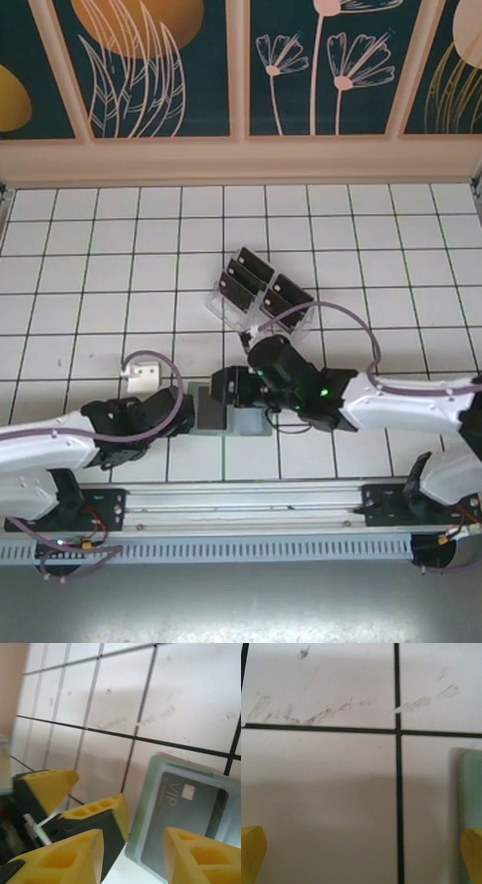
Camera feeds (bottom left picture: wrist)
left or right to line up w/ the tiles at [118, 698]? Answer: Left.
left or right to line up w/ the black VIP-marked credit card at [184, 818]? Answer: Right.
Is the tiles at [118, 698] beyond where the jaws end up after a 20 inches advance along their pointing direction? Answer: No.
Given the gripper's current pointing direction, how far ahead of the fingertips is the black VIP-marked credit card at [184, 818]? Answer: About 2 inches.
